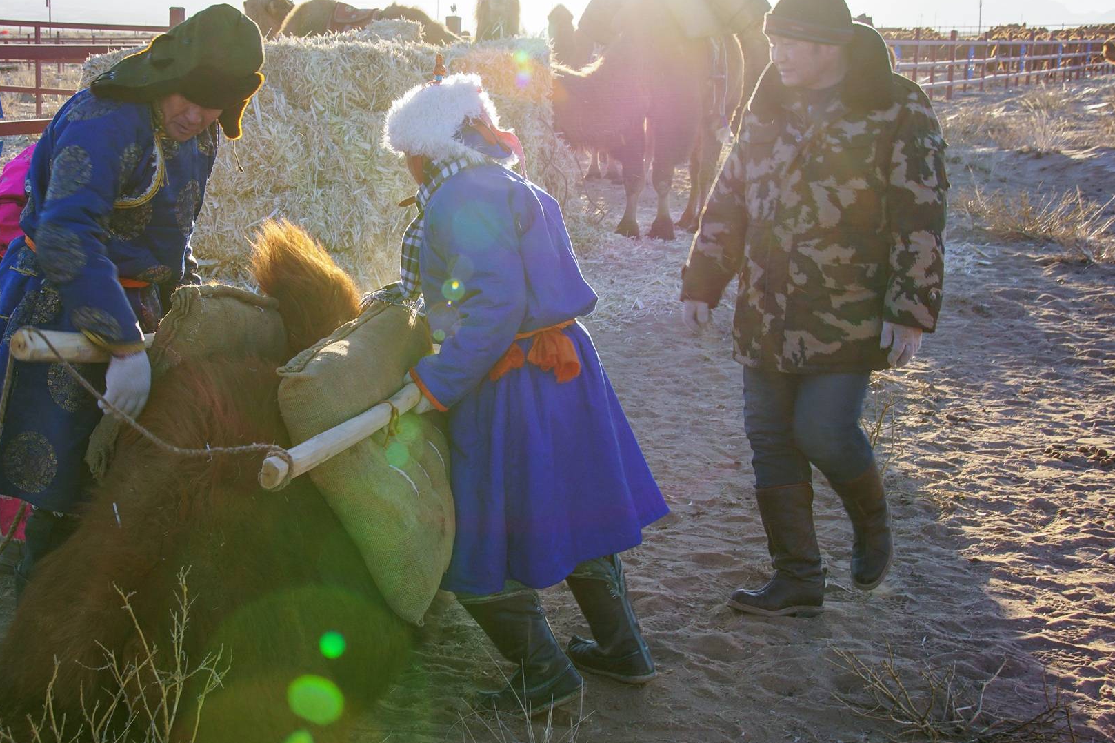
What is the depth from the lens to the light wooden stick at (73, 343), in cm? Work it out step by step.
Edge pixels: (10, 339), (150, 346)
True span parallel to the image plane ≈ 29.0 cm
Span in pixels = √((150 - 10)² + (346 - 339)²) = 140 px
Focal length ≈ 980 px
Depth = focal length × true span / span in pixels = 980 × 29.0 / 140 = 203.0 cm
